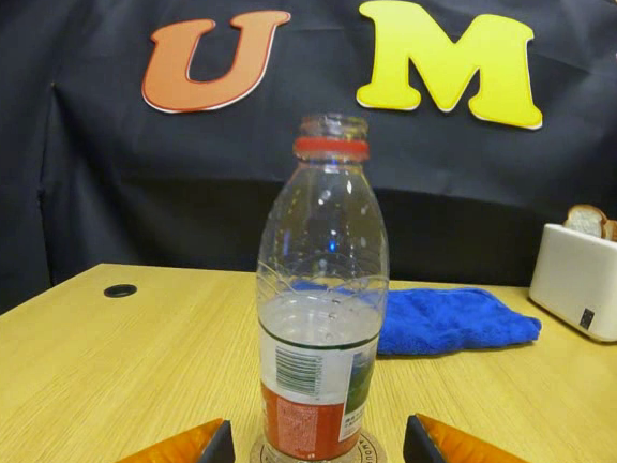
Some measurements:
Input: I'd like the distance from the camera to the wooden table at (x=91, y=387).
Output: Maybe 22.9 centimetres.
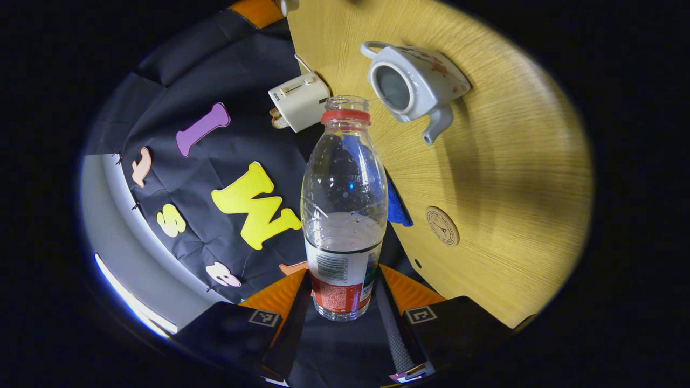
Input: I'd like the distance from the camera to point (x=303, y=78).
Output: Maybe 35.5 centimetres.
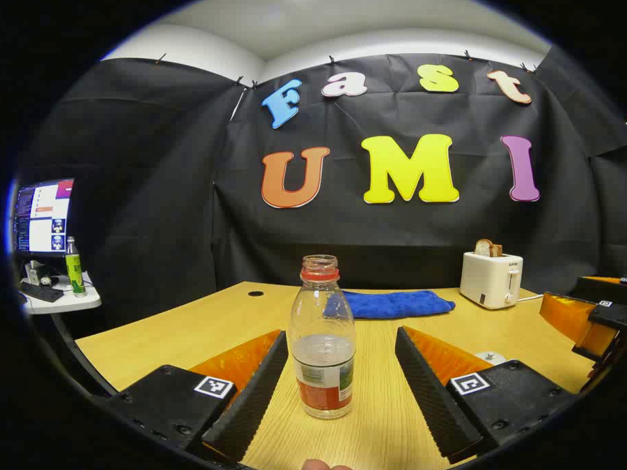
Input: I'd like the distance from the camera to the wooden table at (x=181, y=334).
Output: Maybe 35.5 centimetres.
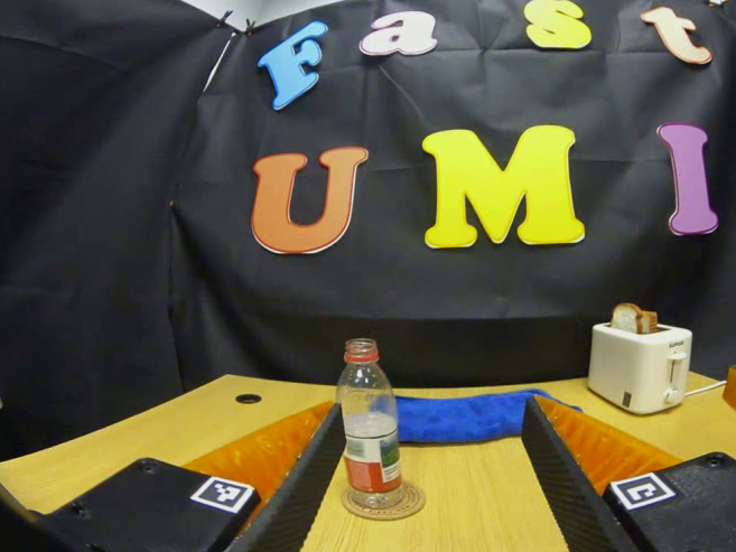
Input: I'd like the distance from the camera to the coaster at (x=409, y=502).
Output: Maybe 30.8 centimetres.
